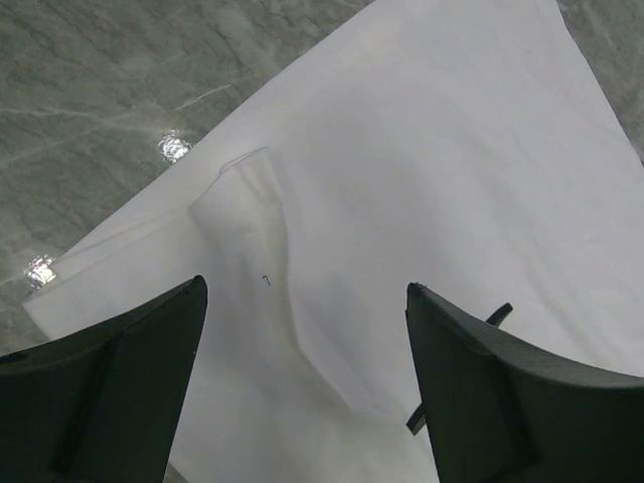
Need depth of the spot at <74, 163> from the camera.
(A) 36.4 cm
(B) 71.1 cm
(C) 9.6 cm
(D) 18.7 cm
(D)
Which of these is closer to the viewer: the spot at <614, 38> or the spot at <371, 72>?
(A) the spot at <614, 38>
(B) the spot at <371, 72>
(B)
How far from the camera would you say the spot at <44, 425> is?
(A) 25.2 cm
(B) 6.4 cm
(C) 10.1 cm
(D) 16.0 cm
(B)
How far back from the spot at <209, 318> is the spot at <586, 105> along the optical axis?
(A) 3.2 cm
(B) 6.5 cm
(B)
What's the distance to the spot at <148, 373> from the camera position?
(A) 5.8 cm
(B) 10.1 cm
(B)
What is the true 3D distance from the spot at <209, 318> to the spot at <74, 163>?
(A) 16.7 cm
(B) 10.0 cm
(B)
